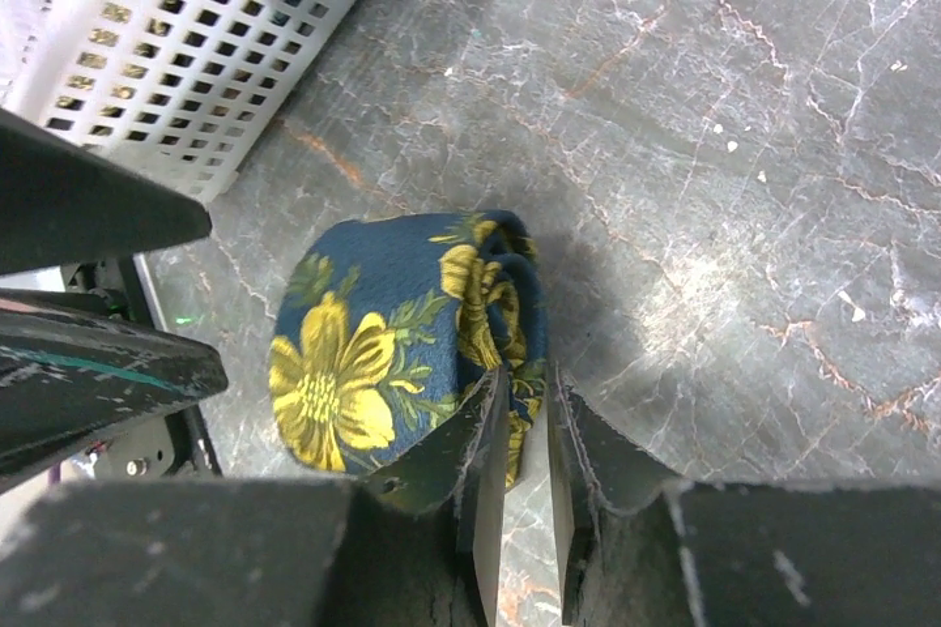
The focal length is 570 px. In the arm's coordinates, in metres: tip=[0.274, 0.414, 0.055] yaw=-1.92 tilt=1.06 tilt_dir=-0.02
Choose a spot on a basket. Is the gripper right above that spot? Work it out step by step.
Basket: pixel (156, 79)
Where the gripper would land: (596, 375)
Error right in the picture ≈ -0.154 m
Error up in the picture ≈ 0.113 m
Picture right, in the arm's axes = (cos(yaw), sin(yaw)) = (cos(-1.92), sin(-1.92)) = (-0.342, -0.940)
Picture up, in the arm's axes = (-sin(yaw), cos(yaw)) = (0.940, -0.342)
Move = error right × picture right + error up × picture up = -0.154 × (-0.342, -0.940) + 0.113 × (0.940, -0.342) = (0.159, 0.106) m
Goal = tip + move = (0.274, 0.414) + (0.159, 0.106) = (0.433, 0.520) m
Distance to move = √(0.159² + 0.106²) = 0.191 m
Lined up (within 0.02 m)? 0.191 ≥ 0.02, so no
